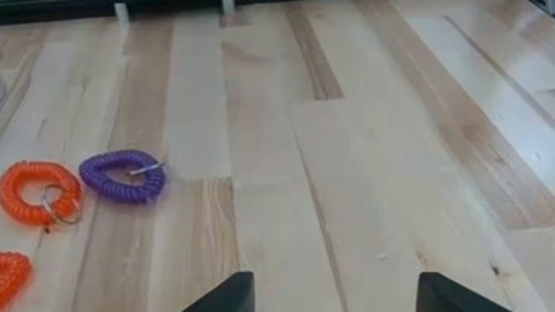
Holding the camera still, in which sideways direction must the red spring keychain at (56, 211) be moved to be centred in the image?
right
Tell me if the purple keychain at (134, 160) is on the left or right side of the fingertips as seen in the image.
left
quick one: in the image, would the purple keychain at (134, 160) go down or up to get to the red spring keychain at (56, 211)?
down
